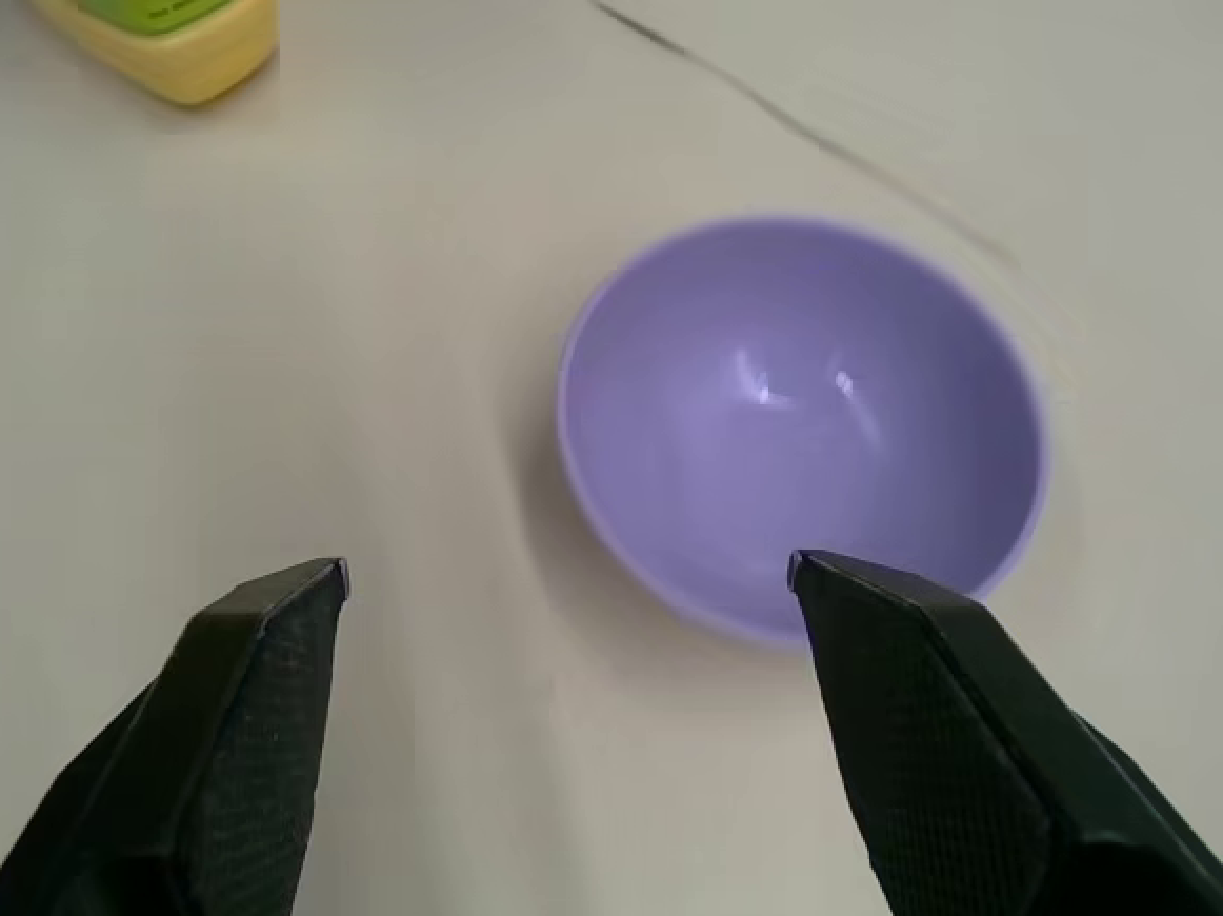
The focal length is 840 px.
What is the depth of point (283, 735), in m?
0.077
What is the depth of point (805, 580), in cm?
10.1
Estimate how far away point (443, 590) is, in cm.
25.6
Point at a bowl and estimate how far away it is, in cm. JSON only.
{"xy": [782, 388], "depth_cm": 26.8}
